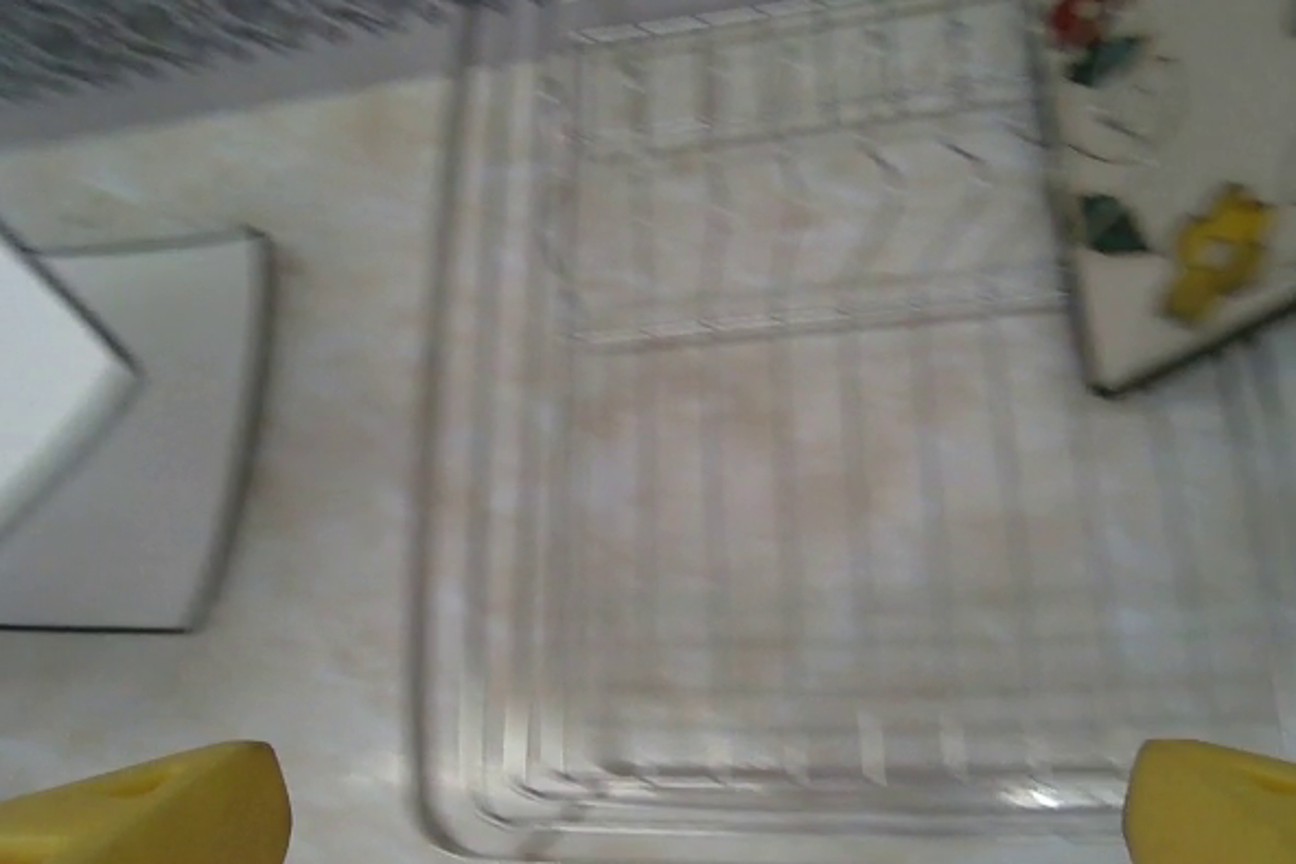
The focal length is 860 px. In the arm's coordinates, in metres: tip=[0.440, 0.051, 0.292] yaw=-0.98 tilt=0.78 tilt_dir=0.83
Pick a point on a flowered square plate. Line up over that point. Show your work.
Flowered square plate: at (1222, 57)
Spot straight below the gripper: (858, 743)
Error right in the picture ≈ 0.144 m
Error up in the picture ≈ 0.224 m
Picture right, in the arm's axes = (cos(yaw), sin(yaw)) = (cos(-0.98), sin(-0.98)) = (0.557, -0.830)
Picture up, in the arm's axes = (-sin(yaw), cos(yaw)) = (0.830, 0.557)
Move = error right · picture right + error up · picture up = 0.144 · (0.557, -0.830) + 0.224 · (0.830, 0.557) = (0.266, 0.005) m
Goal = tip + move = (0.440, 0.051) + (0.266, 0.005) = (0.706, 0.056) m
Length of the move = √(0.266² + 0.005²) = 0.266 m
Lined up to begin with (within 0.02 m)? 0.266 ≥ 0.02, so no
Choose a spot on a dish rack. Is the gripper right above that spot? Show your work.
Dish rack: at (804, 580)
Spot straight below the gripper: (858, 743)
Error right in the picture ≈ -0.018 m
Error up in the picture ≈ 0.068 m
Picture right, in the arm's axes = (cos(yaw), sin(yaw)) = (cos(-0.98), sin(-0.98)) = (0.557, -0.830)
Picture up, in the arm's axes = (-sin(yaw), cos(yaw)) = (0.830, 0.557)
Move = error right · picture right + error up · picture up = -0.018 · (0.557, -0.830) + 0.068 · (0.830, 0.557) = (0.046, 0.053) m
Goal = tip + move = (0.440, 0.051) + (0.046, 0.053) = (0.486, 0.104) m
Length of the move = √(0.046² + 0.053²) = 0.070 m
Lined up (within 0.02 m)? 0.070 ≥ 0.02, so no
